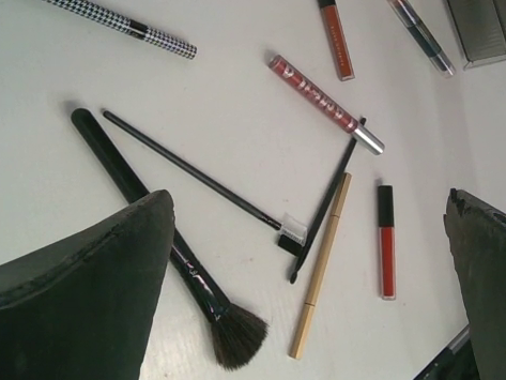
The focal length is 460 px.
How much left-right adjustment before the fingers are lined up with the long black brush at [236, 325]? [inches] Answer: 1.9 in to the left.
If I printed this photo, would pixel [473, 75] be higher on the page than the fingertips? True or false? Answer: True.
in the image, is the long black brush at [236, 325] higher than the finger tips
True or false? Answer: False.
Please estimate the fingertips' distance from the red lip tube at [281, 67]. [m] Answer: 0.218 m away.
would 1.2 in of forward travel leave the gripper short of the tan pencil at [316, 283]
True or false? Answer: True
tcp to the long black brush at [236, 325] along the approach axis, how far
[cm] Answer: 1.8 cm ahead.
